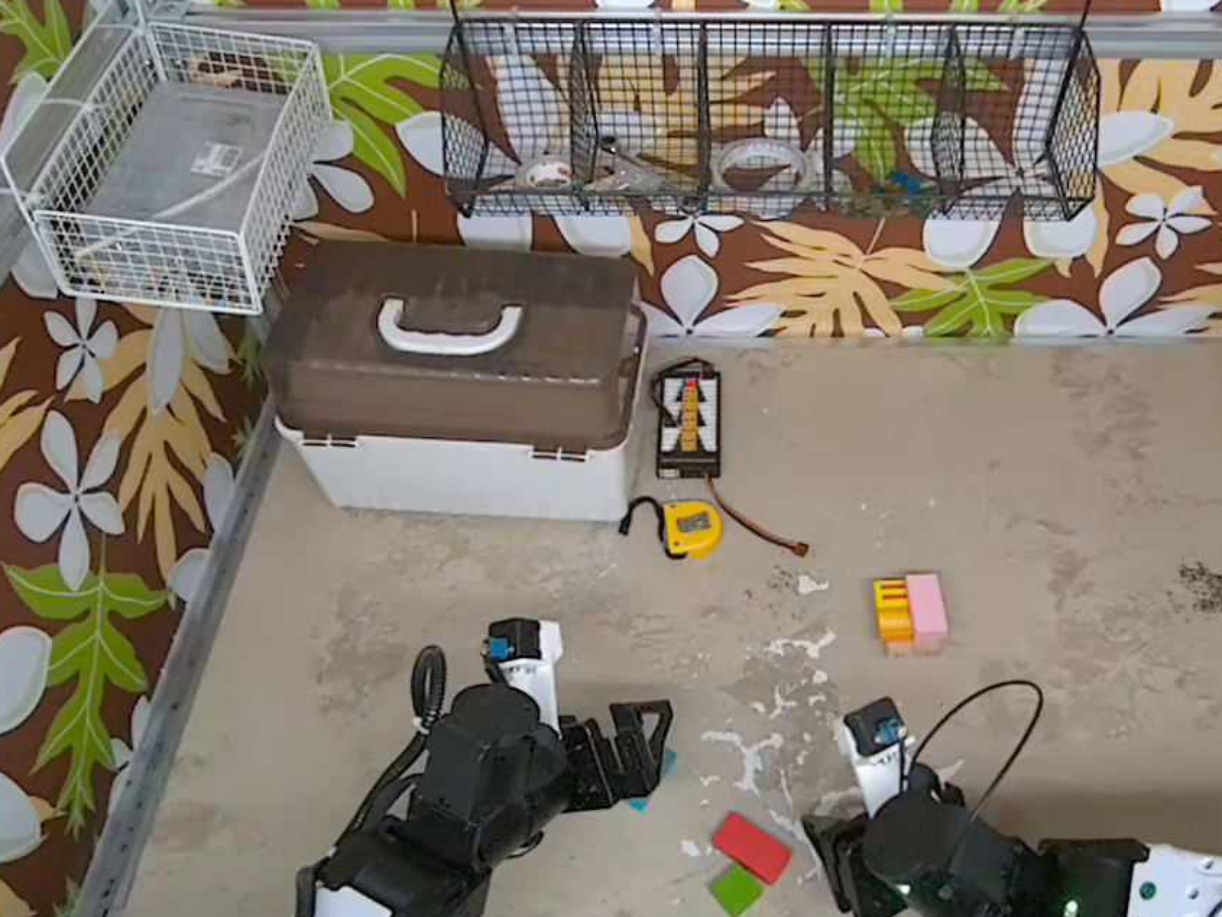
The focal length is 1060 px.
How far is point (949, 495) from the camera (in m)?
1.098
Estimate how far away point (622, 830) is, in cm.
88.0
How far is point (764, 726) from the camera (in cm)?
93.7
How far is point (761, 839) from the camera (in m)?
0.878
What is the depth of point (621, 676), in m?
0.974
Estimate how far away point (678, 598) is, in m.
1.021
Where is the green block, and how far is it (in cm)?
(738, 891), 84.8 cm
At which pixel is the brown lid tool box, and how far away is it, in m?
(459, 410), 0.966 m
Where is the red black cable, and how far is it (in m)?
(796, 546), 1.051 m
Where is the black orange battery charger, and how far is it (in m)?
(687, 415), 1.142 m
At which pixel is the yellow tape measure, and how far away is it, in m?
(694, 530), 1.042 m
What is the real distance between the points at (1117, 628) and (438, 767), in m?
0.645
